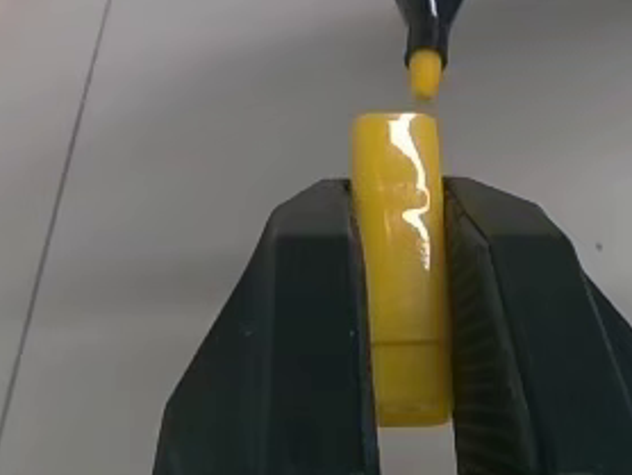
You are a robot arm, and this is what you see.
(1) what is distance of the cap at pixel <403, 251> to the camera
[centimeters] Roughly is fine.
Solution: 9 centimeters
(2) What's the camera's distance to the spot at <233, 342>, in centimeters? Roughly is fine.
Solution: 7 centimeters
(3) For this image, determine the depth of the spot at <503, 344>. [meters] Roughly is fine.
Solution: 0.07 meters
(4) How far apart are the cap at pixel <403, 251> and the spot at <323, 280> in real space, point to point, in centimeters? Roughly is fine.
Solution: 2 centimeters
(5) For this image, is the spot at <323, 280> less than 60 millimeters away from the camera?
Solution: no
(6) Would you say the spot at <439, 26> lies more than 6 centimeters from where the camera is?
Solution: yes
